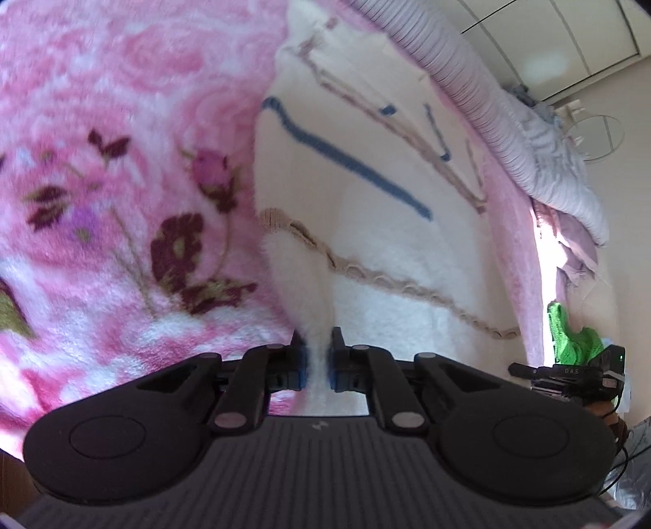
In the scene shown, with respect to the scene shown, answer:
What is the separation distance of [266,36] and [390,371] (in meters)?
0.364

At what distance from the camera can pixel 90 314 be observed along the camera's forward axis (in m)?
0.110

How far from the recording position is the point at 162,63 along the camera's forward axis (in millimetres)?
174

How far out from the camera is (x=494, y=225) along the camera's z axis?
0.566m

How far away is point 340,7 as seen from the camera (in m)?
0.450

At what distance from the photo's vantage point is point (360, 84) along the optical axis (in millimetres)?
337

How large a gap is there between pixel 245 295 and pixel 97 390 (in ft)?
0.328

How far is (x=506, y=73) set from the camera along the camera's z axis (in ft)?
5.010

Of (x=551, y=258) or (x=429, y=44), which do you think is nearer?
(x=429, y=44)

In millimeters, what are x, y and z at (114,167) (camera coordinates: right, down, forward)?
(-118, -56, 136)

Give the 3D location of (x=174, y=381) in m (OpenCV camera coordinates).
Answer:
(-0.044, 0.035, 0.079)

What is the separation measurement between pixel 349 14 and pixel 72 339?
0.674m

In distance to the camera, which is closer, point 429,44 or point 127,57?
point 127,57

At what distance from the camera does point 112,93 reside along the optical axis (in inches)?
5.57

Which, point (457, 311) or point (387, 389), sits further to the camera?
point (457, 311)

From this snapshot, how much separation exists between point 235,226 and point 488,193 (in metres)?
0.626

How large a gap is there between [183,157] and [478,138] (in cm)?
78.9

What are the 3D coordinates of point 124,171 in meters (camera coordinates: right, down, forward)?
(-0.112, -0.053, 0.140)

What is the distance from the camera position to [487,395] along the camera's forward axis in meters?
0.064

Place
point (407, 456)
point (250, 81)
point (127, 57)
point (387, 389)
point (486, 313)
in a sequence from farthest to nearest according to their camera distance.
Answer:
point (486, 313) > point (250, 81) > point (127, 57) > point (387, 389) > point (407, 456)

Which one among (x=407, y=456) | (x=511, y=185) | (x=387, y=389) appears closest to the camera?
(x=407, y=456)

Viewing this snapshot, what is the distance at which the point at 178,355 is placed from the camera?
135mm

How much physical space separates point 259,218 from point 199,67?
0.488ft
